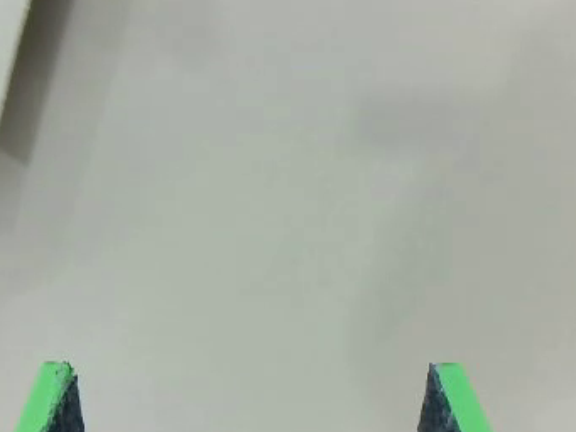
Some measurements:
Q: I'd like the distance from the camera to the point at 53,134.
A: About 34.5 cm.
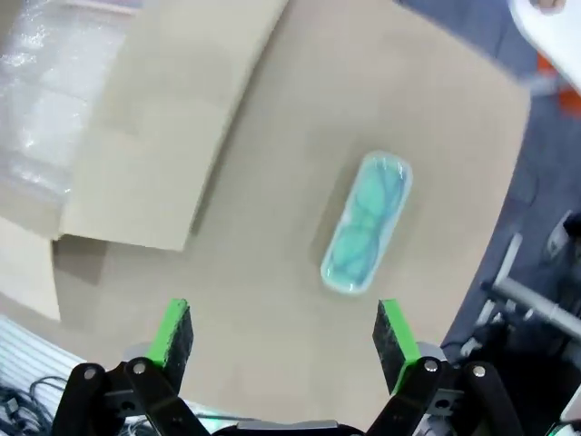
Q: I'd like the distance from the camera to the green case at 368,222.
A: About 35.4 cm.
